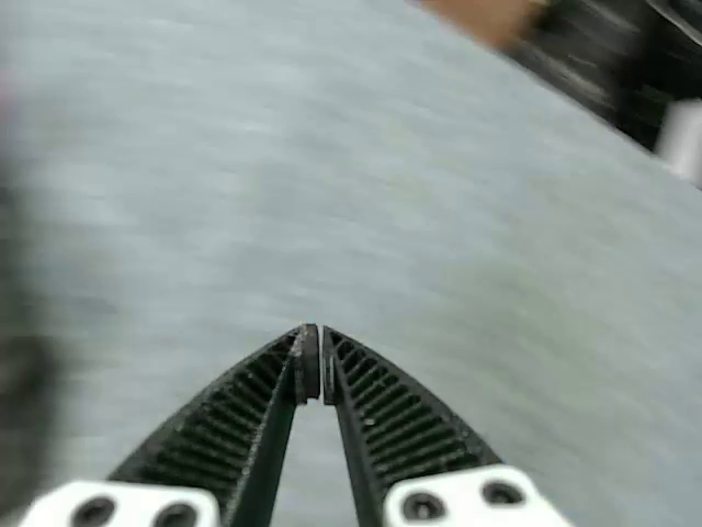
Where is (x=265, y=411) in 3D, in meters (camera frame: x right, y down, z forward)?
(-0.014, 0.030, 0.099)

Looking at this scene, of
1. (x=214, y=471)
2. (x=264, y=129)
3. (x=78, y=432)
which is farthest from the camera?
(x=264, y=129)

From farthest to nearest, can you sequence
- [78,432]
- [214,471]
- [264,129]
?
[264,129], [78,432], [214,471]

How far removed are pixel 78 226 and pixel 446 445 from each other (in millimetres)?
249

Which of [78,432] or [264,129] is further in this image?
[264,129]

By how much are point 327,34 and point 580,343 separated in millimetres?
249

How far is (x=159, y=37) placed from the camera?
0.30 metres

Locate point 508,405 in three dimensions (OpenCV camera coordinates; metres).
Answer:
(0.100, 0.087, 0.294)

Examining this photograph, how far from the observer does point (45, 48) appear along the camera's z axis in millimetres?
284

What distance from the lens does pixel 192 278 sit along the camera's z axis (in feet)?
0.90

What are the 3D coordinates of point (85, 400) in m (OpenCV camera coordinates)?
(-0.130, 0.073, 0.257)

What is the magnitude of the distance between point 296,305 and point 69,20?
8.32 inches

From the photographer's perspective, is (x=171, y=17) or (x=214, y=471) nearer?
(x=214, y=471)

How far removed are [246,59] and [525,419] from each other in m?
0.27

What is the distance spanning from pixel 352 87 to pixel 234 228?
0.382 feet

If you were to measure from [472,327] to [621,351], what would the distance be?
99mm

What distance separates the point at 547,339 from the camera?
0.31 metres

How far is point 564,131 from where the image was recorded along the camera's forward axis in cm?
33.4

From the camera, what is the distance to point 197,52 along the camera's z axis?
0.30m

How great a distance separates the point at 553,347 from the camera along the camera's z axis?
12.02 inches

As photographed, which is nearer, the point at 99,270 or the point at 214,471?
the point at 214,471

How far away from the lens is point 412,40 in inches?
12.80

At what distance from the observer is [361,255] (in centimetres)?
29.5
